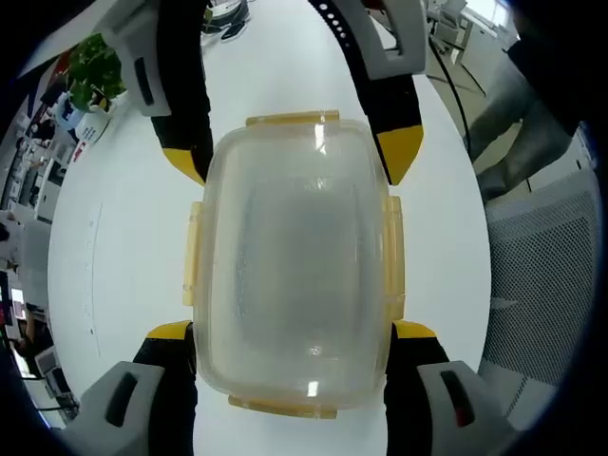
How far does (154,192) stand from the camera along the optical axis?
0.693 feet

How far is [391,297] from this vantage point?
0.085 meters

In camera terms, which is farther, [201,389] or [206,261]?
[201,389]

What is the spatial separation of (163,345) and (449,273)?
0.702ft

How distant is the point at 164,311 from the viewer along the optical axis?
0.570ft

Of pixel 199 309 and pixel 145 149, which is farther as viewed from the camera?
pixel 145 149

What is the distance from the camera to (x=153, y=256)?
0.191m

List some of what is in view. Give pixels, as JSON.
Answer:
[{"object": "potted plant", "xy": [90, 81]}, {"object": "grey mesh chair", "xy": [541, 275]}, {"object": "white table", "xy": [123, 247]}, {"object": "clear plastic food container", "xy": [294, 266]}]

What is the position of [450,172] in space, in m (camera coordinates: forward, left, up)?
(0.164, -0.163, 0.063)

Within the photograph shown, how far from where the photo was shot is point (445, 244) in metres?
0.151

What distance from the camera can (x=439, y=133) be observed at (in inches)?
6.92

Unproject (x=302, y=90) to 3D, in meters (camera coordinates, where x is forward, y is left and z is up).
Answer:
(0.213, -0.004, 0.179)

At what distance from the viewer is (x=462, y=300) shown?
13.6 cm

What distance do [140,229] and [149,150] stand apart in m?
0.133

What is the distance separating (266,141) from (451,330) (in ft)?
0.736

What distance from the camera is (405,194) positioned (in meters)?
0.167

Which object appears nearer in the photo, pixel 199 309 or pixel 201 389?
pixel 199 309

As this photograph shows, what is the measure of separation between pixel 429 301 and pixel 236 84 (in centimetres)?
36.9
